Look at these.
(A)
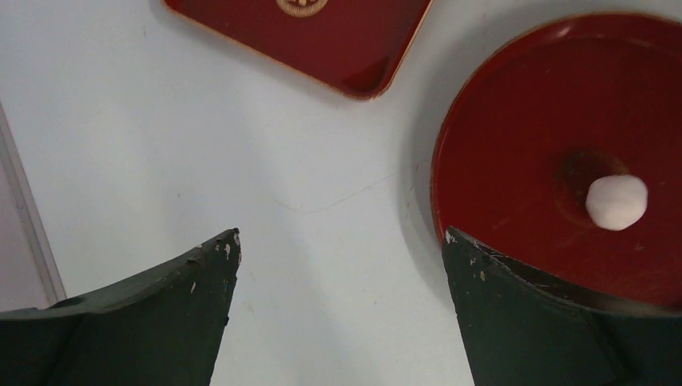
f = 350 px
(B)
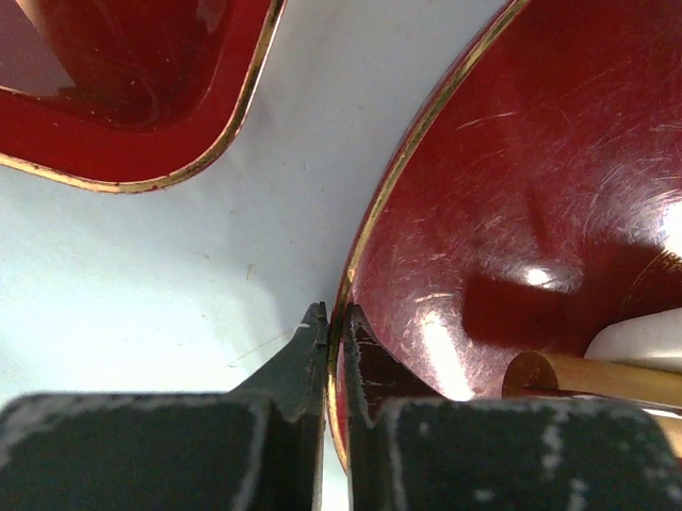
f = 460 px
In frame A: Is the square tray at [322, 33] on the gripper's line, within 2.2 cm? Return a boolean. False
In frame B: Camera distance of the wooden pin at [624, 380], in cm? 14.1 cm
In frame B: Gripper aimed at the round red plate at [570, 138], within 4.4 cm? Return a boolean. False
